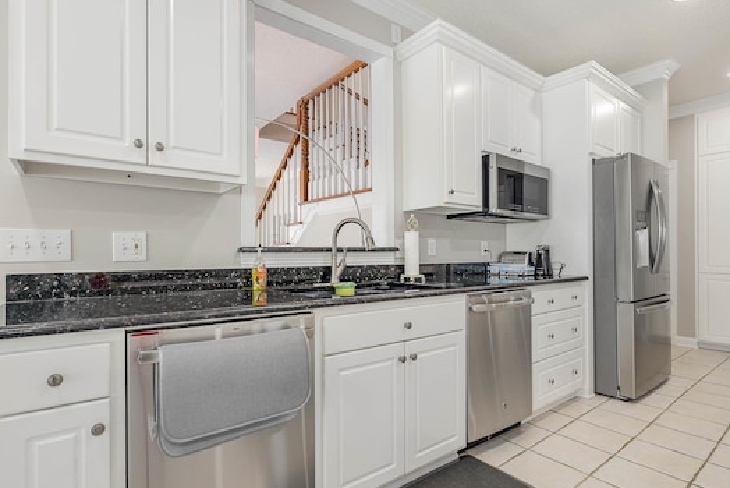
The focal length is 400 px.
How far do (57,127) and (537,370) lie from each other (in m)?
2.71

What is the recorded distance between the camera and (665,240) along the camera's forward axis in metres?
3.17

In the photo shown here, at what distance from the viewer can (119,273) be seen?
1600 mm

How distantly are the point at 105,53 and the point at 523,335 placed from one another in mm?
2409

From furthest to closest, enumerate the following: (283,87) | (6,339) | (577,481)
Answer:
(283,87), (577,481), (6,339)

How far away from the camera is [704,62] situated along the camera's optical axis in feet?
11.8

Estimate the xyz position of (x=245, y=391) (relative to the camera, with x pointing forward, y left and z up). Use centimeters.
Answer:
(121, 37, -45)

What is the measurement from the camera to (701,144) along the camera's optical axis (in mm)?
4491

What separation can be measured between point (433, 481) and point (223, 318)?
134 centimetres

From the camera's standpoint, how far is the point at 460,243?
3.09 m

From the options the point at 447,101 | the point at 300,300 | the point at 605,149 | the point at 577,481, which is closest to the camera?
the point at 300,300

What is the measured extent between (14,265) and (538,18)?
11.0ft

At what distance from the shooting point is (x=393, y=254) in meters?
2.62

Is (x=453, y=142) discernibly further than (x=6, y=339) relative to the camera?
Yes

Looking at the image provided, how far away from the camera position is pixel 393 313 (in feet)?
5.67

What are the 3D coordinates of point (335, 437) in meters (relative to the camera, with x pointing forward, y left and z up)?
(1.53, 0.12, -0.74)

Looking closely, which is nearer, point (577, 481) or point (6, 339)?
point (6, 339)

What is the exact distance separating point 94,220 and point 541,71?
3.76 m

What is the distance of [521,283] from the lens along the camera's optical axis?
2.41 meters

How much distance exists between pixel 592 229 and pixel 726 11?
167 cm

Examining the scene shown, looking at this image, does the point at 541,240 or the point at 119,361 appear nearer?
the point at 119,361

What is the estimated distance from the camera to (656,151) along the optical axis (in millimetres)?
3685

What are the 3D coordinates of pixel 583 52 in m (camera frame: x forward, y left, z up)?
(3.38, -1.78, 1.57)
